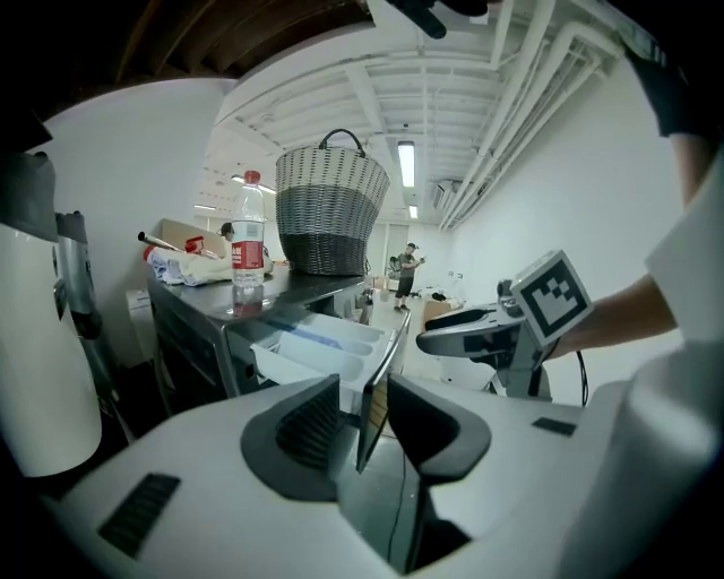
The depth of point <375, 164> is 49.6 cm.
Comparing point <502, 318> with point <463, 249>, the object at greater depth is point <463, 249>.
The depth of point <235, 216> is 25.8 cm.
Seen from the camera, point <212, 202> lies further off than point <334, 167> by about 306.1 cm.
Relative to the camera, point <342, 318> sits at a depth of 36.4 cm.
